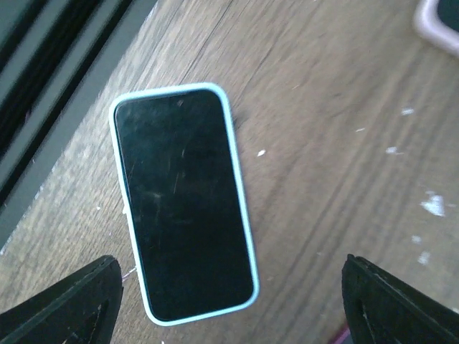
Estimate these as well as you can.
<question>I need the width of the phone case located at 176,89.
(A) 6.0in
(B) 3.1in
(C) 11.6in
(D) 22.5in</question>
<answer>B</answer>
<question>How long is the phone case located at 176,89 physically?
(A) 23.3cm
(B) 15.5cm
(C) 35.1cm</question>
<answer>B</answer>
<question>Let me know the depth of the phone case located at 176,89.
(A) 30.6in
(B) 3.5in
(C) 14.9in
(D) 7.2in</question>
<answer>D</answer>
